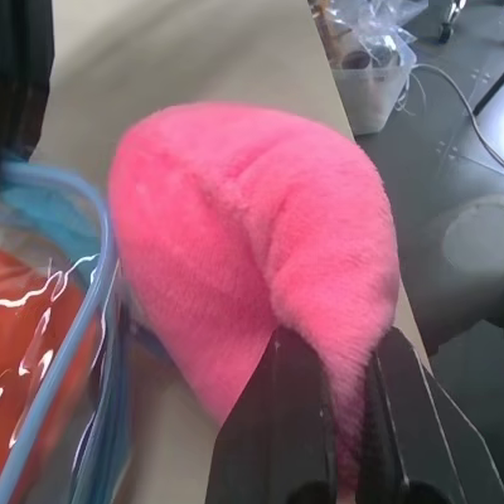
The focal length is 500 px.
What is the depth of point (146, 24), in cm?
26.9
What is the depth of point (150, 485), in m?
0.136
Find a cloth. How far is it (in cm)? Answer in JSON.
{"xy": [251, 212], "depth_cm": 8.5}
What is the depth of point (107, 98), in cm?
23.1
